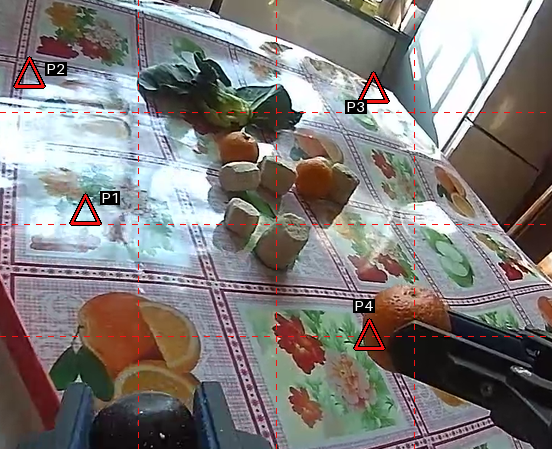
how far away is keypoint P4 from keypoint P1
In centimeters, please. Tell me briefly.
That's roughly 19.3 cm.
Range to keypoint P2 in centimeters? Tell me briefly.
36.1 cm.
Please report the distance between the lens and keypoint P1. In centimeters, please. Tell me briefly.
I'd estimate 27.7 cm.
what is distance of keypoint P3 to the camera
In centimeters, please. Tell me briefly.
It's 78.5 cm away.
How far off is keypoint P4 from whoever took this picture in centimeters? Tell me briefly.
Looks like 17.2 cm.
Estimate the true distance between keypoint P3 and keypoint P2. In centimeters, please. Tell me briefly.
58.1 cm
